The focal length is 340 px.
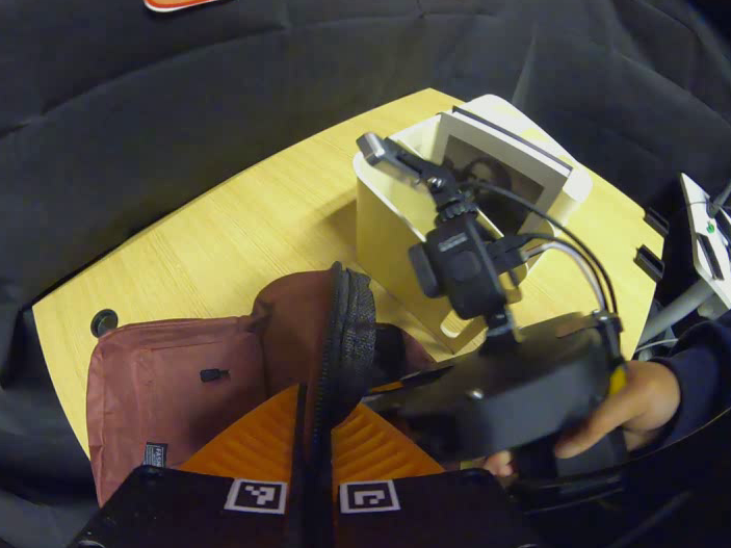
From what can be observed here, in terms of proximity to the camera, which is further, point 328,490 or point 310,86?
point 310,86

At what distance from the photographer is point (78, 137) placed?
24.3cm

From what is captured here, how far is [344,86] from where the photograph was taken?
0.528 meters

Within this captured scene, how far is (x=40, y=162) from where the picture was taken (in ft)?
0.732

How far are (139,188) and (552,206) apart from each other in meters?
0.549

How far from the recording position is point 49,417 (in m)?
0.317

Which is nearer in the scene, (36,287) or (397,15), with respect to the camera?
(36,287)

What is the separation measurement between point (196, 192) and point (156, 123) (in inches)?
7.70

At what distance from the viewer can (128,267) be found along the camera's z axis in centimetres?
44.6

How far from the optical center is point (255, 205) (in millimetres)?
530

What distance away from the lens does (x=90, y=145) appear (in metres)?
0.266

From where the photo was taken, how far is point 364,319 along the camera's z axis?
0.147 m

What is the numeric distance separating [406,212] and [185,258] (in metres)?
0.348

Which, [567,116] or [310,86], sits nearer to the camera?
[310,86]

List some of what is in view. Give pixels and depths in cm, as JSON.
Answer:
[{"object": "pale wood-grain tabletop", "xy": [224, 242], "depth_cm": 48.8}, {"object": "maroon fabric schoolbag", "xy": [160, 377], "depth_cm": 29.1}]

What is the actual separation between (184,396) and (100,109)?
38.4 centimetres

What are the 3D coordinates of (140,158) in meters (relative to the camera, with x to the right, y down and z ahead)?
(-0.297, -0.178, 0.345)

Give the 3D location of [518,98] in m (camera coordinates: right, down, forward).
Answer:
(0.653, -0.765, 1.049)
